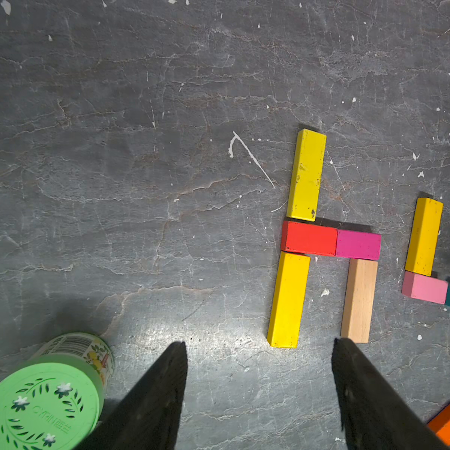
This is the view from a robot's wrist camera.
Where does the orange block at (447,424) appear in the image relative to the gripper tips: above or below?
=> below
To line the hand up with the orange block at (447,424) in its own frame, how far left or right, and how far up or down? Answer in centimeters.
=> right 24.3 centimeters, then down 28.5 centimeters
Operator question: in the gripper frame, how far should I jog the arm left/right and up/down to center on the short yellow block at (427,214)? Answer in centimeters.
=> right 21.1 centimeters, then down 5.4 centimeters
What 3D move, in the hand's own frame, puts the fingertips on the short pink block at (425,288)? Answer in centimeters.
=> right 20.5 centimeters, then down 12.9 centimeters, then forward 18.0 centimeters
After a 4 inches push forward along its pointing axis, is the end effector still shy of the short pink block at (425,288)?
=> yes
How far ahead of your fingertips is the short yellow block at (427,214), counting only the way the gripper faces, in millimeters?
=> ~222 millimeters
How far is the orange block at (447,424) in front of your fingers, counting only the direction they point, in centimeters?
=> ~11.4 centimeters
